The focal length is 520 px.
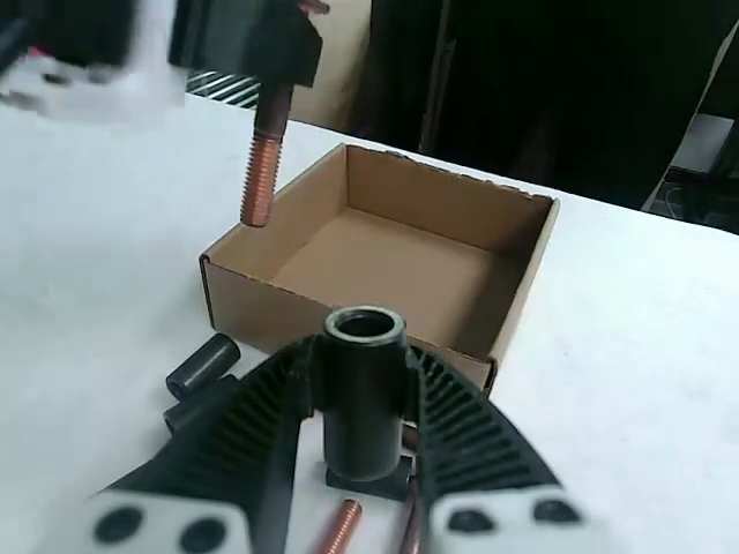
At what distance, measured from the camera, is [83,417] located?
0.797 feet

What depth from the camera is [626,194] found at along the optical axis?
874 mm

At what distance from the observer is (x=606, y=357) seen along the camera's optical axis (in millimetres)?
297

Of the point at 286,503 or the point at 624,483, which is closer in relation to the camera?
the point at 286,503

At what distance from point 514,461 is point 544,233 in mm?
229

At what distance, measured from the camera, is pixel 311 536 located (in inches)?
8.21

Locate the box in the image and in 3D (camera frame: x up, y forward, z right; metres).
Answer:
(397,259), at (0.012, 0.352, 0.012)

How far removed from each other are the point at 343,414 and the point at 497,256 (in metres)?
0.258

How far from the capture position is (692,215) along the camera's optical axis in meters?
1.658

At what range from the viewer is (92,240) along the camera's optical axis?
0.345m

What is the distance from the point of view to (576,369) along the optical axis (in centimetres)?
28.8

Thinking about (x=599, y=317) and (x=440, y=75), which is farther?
(x=440, y=75)

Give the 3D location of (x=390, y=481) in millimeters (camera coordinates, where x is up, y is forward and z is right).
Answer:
(-85, 217, 4)

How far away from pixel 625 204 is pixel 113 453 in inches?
34.08

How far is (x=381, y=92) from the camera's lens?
1.586 meters

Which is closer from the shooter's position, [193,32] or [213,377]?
[193,32]

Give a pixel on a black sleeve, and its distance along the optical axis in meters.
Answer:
[364,397], 0.120 meters

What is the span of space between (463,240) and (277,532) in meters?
0.298

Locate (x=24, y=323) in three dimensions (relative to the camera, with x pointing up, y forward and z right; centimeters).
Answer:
(-2.5, 28.4, -19.4)
